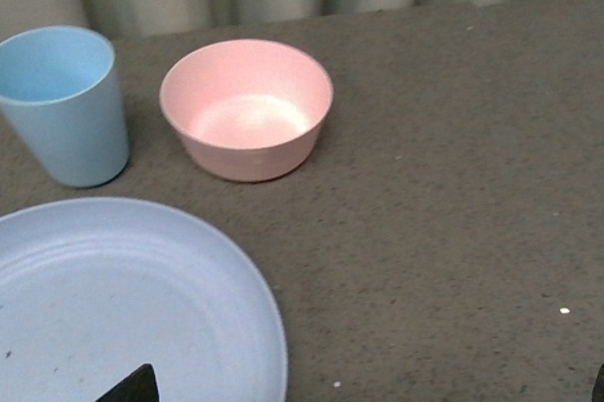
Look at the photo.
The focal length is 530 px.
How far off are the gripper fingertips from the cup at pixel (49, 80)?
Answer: 34.3 cm
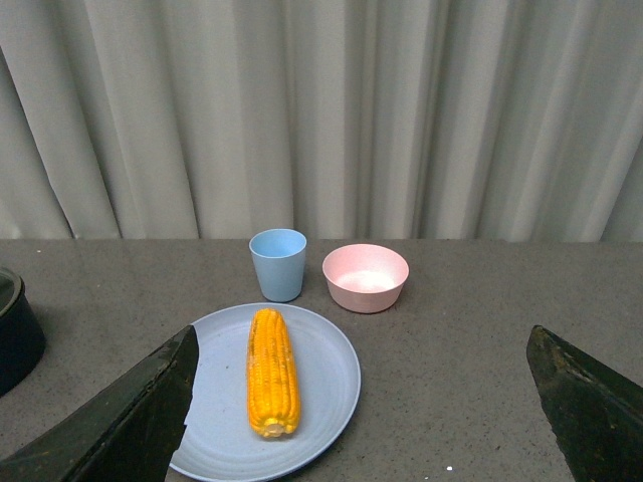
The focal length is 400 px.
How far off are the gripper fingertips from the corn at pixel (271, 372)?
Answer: 31.1 cm
